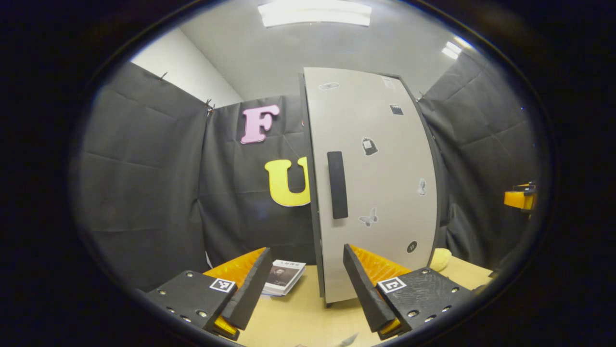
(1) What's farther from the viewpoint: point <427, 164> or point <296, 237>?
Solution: point <296, 237>
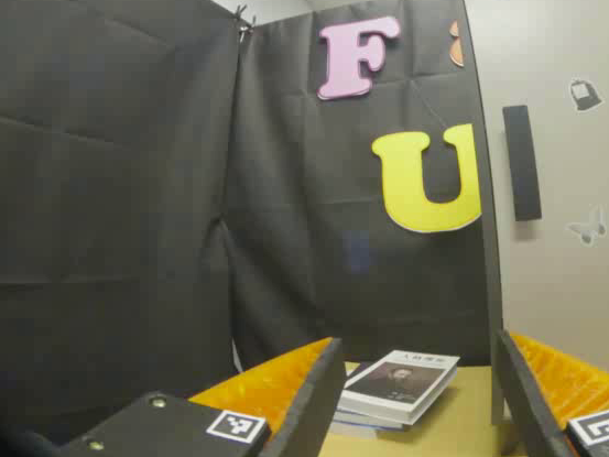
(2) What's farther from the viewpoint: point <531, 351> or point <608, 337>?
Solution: point <608, 337>
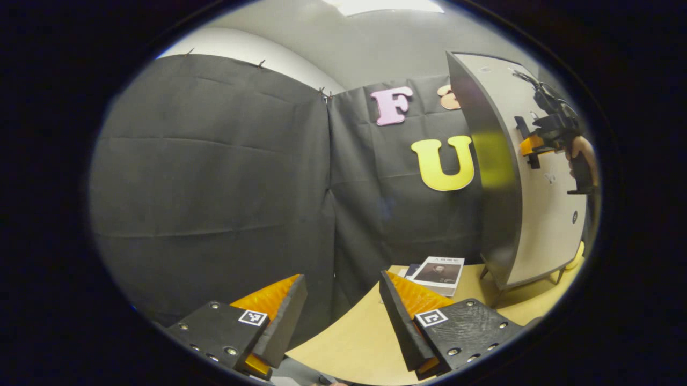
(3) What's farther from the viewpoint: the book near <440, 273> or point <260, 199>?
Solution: point <260, 199>
